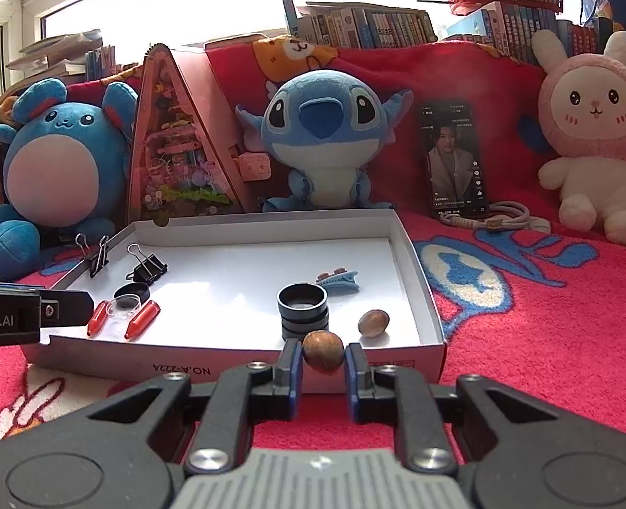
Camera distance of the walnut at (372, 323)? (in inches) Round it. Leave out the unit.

10

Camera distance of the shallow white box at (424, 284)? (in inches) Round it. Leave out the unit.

10

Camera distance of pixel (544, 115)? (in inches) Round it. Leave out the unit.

17

